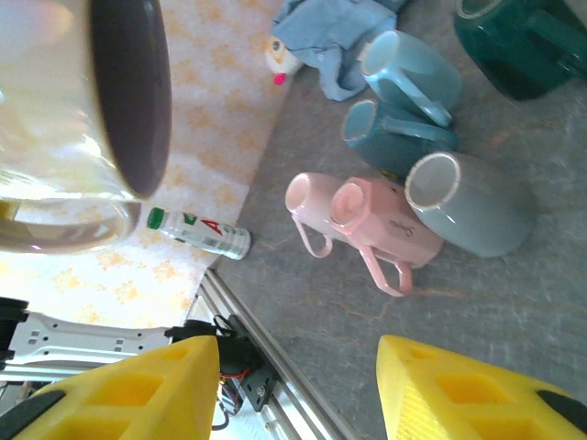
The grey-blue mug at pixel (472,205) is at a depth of 284 mm.
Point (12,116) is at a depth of 79 mm.
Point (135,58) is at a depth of 151 mm.
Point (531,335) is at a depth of 295 mm.
